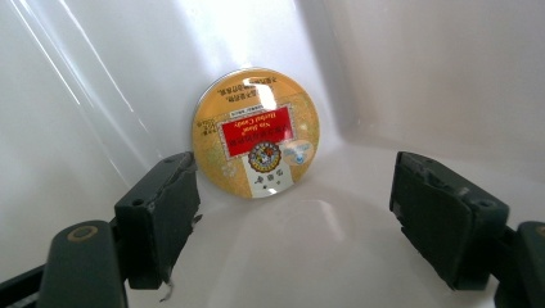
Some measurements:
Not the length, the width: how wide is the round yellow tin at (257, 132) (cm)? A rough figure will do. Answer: About 7 cm.
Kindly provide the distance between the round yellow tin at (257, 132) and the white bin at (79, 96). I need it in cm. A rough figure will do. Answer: About 9 cm.
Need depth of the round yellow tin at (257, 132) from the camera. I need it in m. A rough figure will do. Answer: About 0.15 m.
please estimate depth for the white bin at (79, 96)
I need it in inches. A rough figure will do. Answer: About 6 in.
